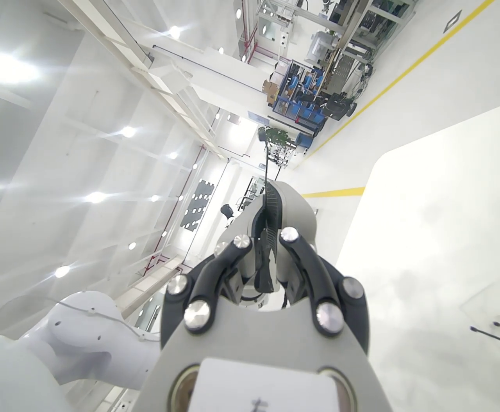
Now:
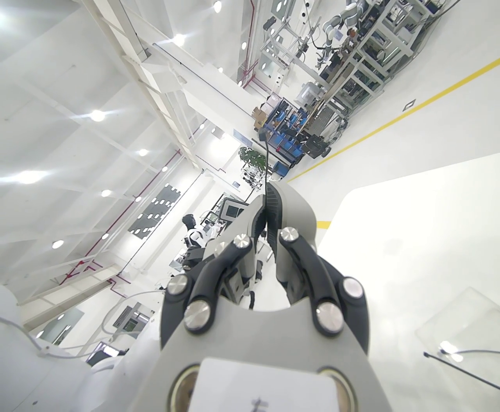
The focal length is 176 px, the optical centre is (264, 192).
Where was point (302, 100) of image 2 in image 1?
[314, 56]
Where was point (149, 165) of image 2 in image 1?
[181, 166]
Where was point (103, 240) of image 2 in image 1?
[164, 237]
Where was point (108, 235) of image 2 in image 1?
[166, 233]
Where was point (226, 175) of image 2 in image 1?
[251, 159]
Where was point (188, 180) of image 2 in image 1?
[218, 172]
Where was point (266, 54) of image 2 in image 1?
[263, 15]
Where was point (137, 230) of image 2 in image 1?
[187, 224]
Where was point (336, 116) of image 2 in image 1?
[357, 64]
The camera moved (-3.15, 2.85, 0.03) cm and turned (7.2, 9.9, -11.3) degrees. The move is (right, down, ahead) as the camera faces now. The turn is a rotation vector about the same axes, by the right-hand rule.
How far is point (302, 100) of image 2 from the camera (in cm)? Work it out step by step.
Match in image 1: (314, 56)
Lens distortion: small
Without the rotation = (314, 56) rotated by (-7.2, -9.9, 11.3) degrees = (300, 101)
Disparity in x = 300 − 302 = -2 px, too small to triangulate
Depth by eye ≈ 399.2 cm
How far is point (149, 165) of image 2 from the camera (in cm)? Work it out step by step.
Match in image 1: (181, 166)
Lens distortion: small
Without the rotation = (181, 166) rotated by (-7.2, -9.9, 11.3) degrees = (148, 167)
Disparity in y = 167 − 165 = 2 px, too small to triangulate
Depth by eye ≈ 625.7 cm
